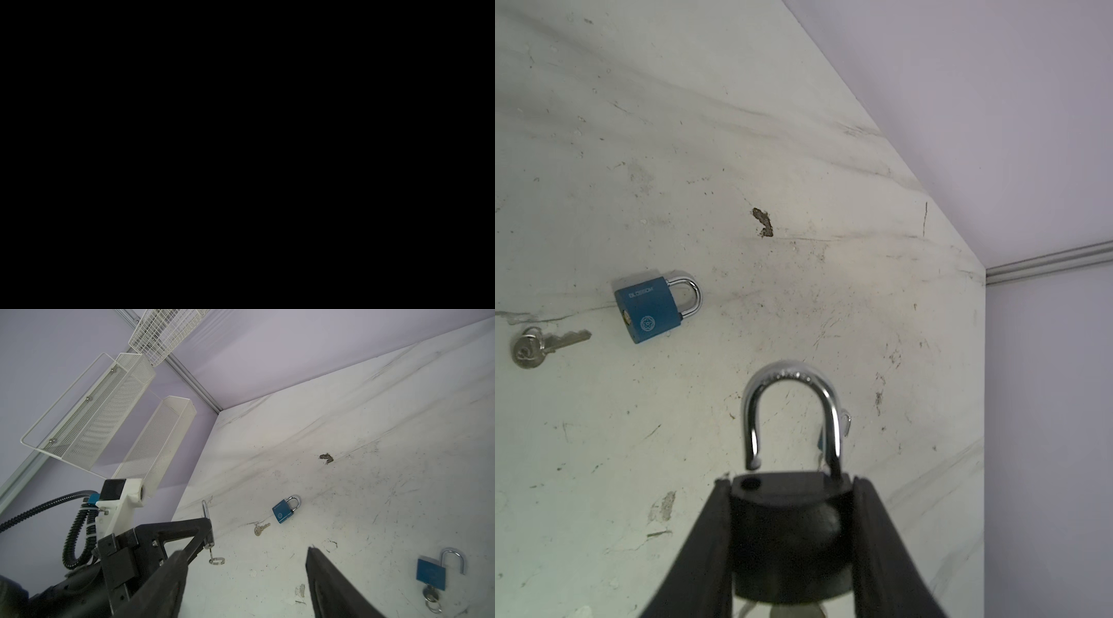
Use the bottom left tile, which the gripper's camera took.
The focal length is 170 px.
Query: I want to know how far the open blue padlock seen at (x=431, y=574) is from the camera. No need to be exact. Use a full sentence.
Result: From the viewpoint of this photo, the open blue padlock seen at (x=431, y=574) is 8 inches away.
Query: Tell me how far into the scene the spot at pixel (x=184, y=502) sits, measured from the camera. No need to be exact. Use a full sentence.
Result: From the viewpoint of this photo, the spot at pixel (x=184, y=502) is 26 inches away.
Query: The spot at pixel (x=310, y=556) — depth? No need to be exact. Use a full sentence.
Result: From the look of it, the spot at pixel (x=310, y=556) is 4 inches from the camera.
